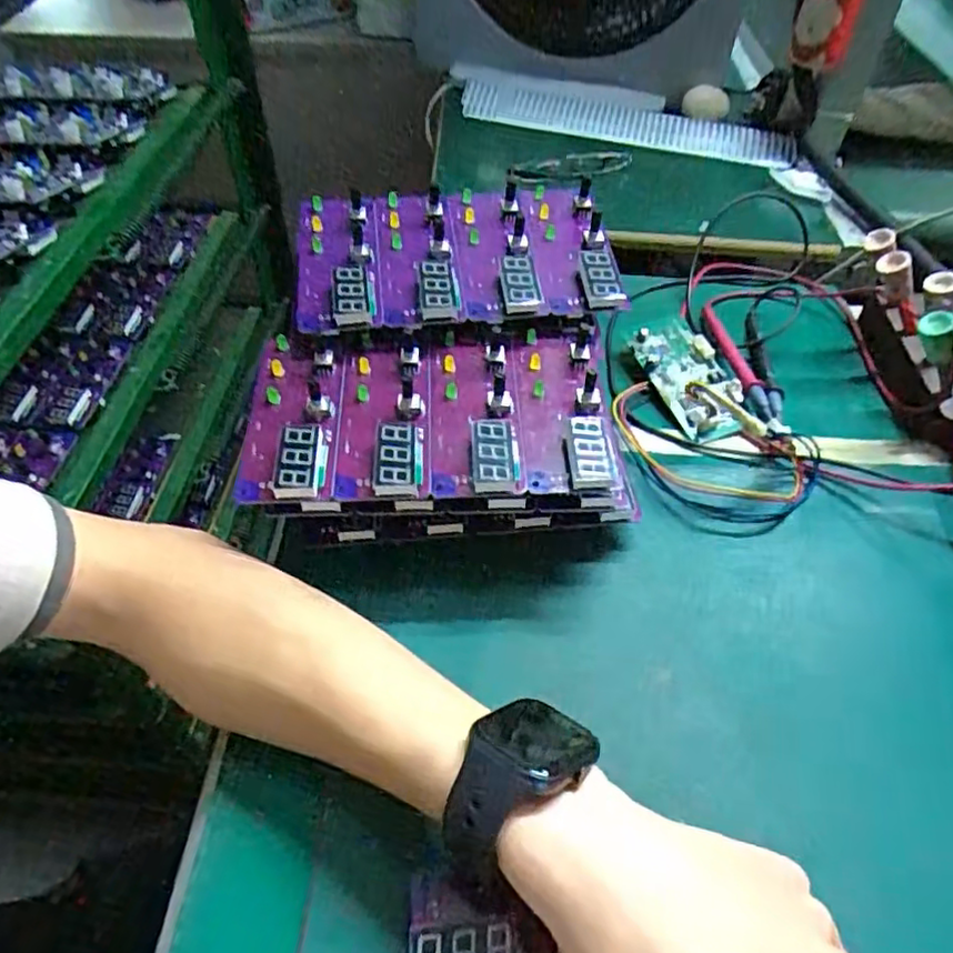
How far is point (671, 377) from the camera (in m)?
0.47
